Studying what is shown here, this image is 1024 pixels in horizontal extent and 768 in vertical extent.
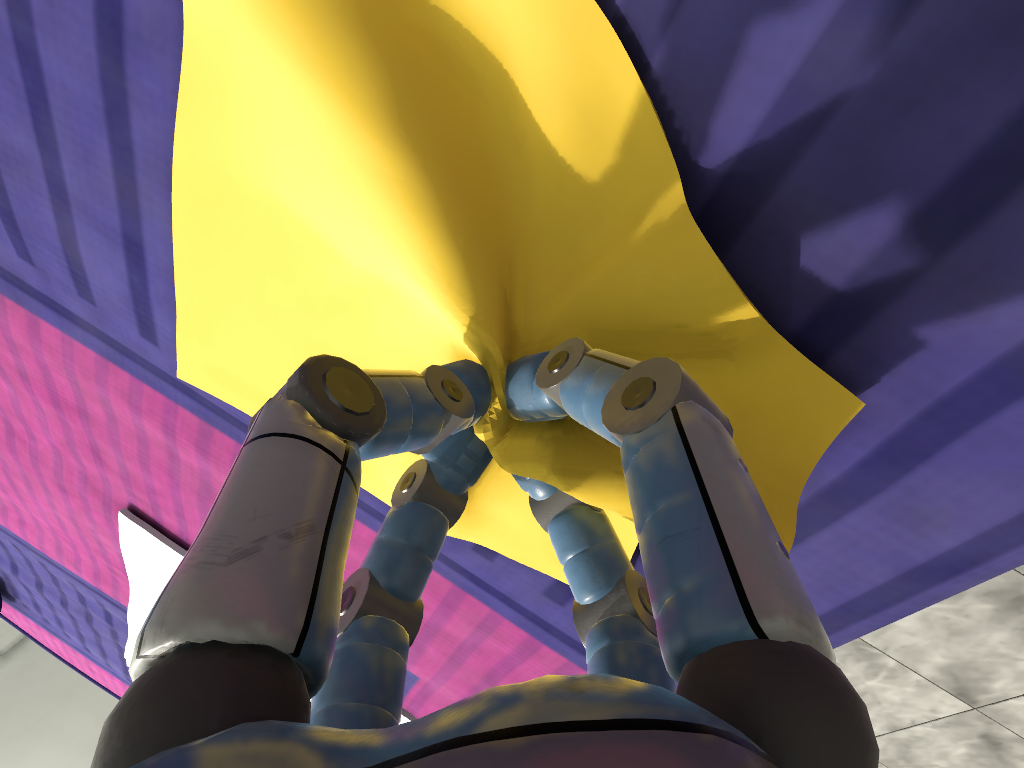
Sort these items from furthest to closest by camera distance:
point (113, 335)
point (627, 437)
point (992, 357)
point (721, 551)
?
point (113, 335)
point (992, 357)
point (627, 437)
point (721, 551)

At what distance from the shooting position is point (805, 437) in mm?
130

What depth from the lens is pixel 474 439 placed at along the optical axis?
119 mm

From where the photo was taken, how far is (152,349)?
25.4 cm

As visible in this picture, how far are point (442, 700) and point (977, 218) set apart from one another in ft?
1.30

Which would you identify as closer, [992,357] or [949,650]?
[992,357]

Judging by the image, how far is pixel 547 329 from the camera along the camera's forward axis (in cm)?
12.7

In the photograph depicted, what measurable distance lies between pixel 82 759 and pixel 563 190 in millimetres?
2271

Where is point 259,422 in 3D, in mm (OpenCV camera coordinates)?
(-34, 5, 66)

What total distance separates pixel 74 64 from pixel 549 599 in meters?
0.28

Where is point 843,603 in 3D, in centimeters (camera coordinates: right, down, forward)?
(11.8, 7.8, 17.5)

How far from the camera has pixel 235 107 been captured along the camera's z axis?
0.15 metres

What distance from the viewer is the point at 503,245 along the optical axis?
122 mm

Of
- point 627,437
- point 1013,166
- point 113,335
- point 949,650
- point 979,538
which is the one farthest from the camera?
point 949,650

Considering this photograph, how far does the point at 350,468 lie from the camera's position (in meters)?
0.07

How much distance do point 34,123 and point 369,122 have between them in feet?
0.60

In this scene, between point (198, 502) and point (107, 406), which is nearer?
point (107, 406)

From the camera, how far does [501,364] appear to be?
112mm

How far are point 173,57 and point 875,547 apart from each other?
10.84 inches

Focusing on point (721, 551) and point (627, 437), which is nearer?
point (721, 551)

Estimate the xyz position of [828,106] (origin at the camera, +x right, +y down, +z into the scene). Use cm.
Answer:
(6.8, -5.9, 10.6)

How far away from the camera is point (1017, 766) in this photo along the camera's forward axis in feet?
2.79

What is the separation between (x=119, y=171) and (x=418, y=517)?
0.19 metres
